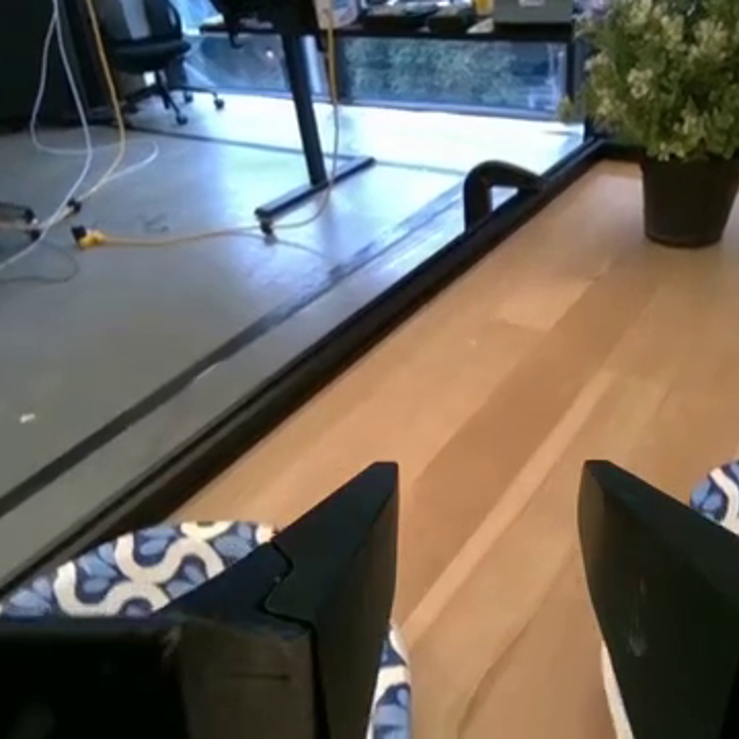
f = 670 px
Can you tell me the distance from the gripper's fingers to the plant at pixel <711, 68>?
44.3 centimeters.
